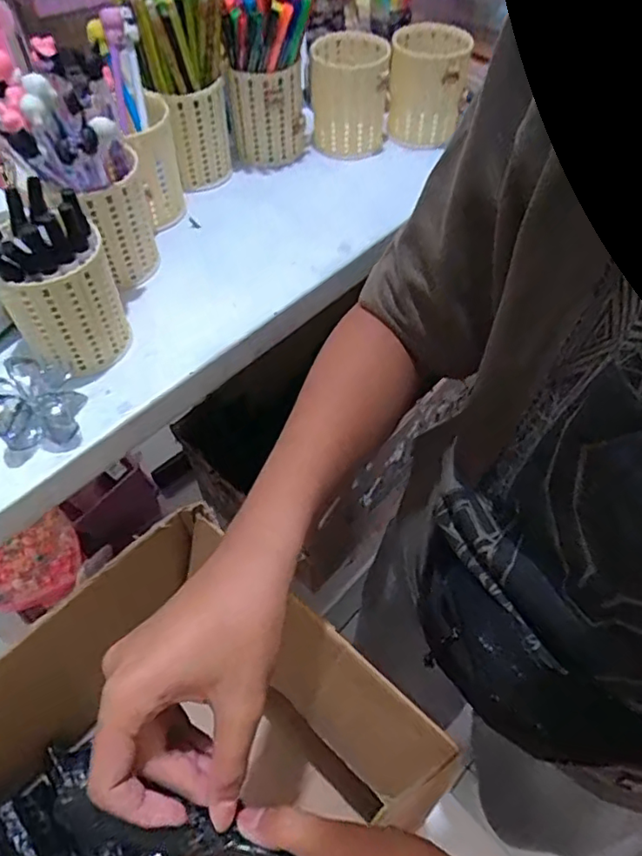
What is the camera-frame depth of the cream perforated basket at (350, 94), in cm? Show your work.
Edge pixels: (350, 30), (350, 159)
Physical size across the line of sight: about 14.8 cm
Size in the image = 159 - 30 = 129 px
Focal length: about 590 px
Depth = focal length * physical size / size in the image = 590 * 14.8 / 129 = 67.7 cm
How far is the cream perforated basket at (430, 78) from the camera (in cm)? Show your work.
Edge pixels: (433, 22), (426, 148)
Physical size across the line of sight: about 14.5 cm
Size in the image = sqrt((433 - 426)^2 + (148 - 22)^2) = 126 px
Depth = focal length * physical size / size in the image = 590 * 14.5 / 126 = 67.9 cm
